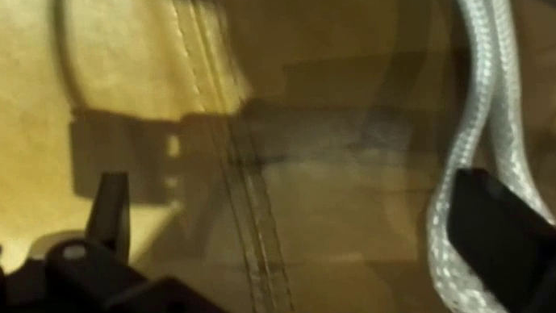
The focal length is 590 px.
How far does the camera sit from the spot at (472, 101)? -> Maybe 18.1 cm.
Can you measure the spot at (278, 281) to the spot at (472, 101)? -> The distance is about 8.2 cm.
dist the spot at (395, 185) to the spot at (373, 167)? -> It's about 0.9 cm.
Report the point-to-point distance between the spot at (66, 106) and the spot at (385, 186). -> About 10.2 cm apart.
